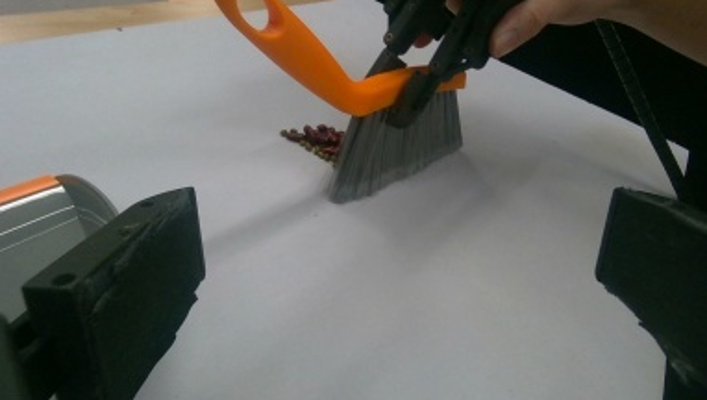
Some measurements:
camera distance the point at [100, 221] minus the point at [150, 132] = -7.5cm.
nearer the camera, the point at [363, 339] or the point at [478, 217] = The point at [363, 339].
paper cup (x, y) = Not in view.
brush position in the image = [385, 112]
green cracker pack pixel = Not in this picture.
